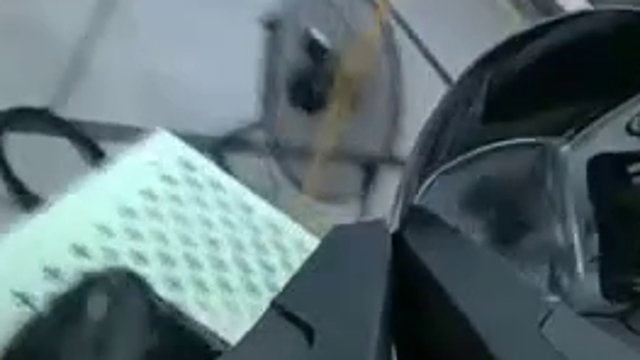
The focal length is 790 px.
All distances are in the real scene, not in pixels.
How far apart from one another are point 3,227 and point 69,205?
1403mm

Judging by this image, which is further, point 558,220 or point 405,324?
point 558,220

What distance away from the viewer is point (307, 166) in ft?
6.084

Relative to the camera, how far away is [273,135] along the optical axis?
2024mm

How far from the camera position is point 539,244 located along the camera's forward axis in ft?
0.457

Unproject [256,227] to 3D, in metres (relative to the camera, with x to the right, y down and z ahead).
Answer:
(-0.029, 0.021, 0.360)

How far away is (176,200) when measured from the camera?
34.6cm

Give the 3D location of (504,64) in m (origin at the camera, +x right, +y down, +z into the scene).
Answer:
(0.031, -0.020, 0.133)

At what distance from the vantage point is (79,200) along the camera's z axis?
31.5 cm

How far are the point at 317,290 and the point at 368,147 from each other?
5.736 feet

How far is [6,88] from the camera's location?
1.942 metres

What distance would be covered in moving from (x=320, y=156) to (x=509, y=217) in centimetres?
168.5

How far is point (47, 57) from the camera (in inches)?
83.60

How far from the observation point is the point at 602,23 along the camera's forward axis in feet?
0.443

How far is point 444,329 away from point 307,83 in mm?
1842

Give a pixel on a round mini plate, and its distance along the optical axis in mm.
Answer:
(594, 198), 141 mm

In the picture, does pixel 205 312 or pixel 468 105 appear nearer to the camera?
pixel 468 105

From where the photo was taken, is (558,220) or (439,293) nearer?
(439,293)
